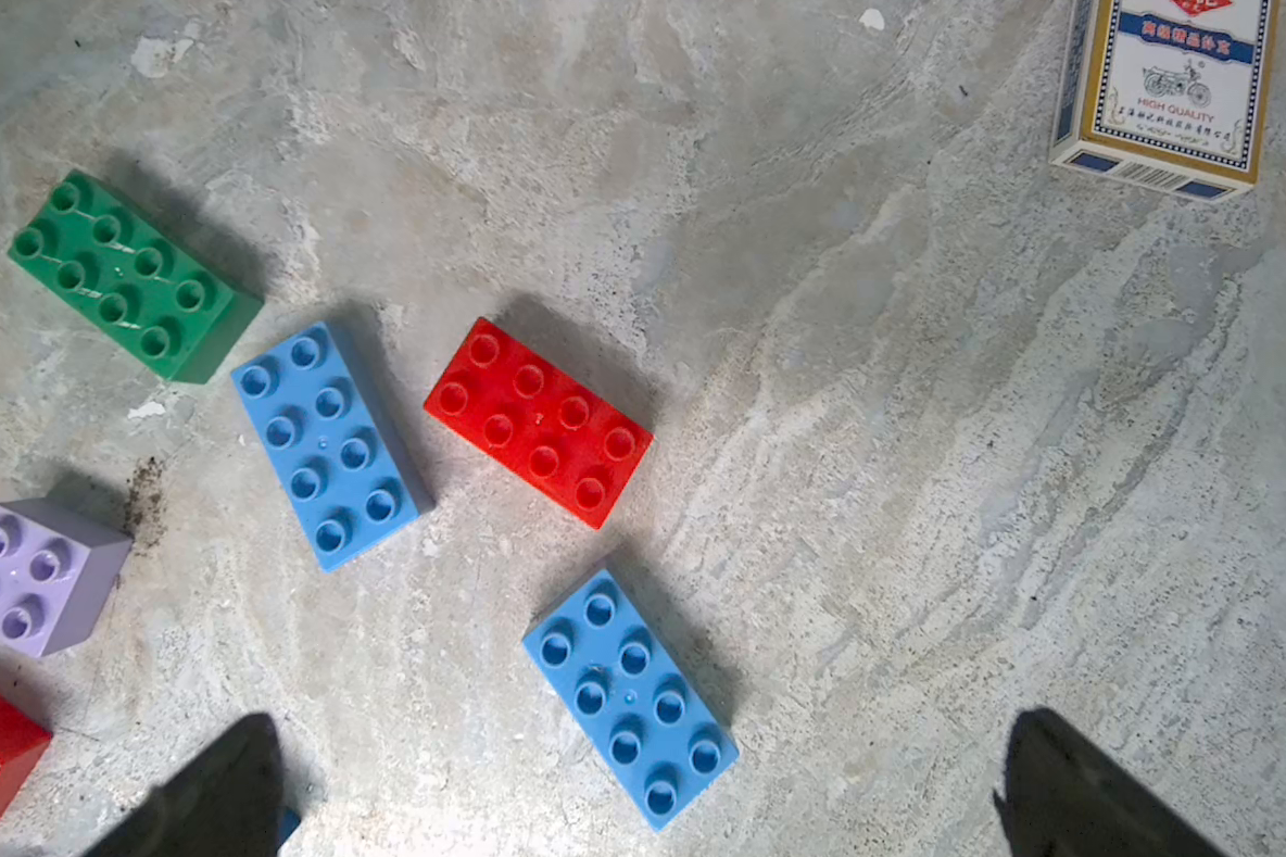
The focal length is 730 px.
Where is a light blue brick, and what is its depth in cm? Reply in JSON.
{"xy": [595, 651], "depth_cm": 20.9}
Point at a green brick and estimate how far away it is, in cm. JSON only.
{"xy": [88, 248], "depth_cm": 22.0}
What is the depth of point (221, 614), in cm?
22.7
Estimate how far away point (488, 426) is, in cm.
21.5
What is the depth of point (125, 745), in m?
0.222
